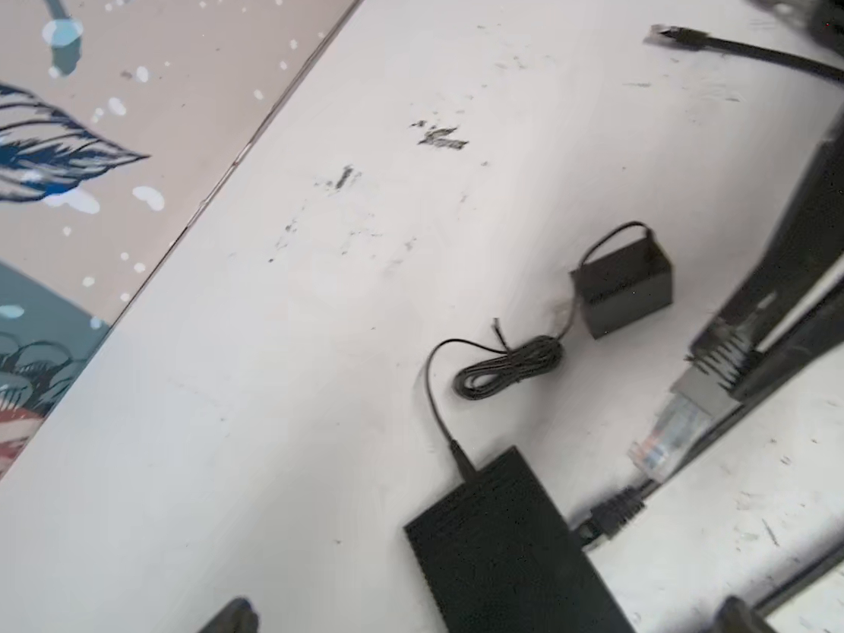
Between the small black power adapter seen at x=621, y=286 and the image centre, which has the larger pixel x-coordinate, the centre or the object?
the object
If a horizontal line sweeps up the photo from its bottom edge, which would it touch first, the small black power adapter seen at x=621, y=286 or the plug seen at x=669, y=428?
the plug
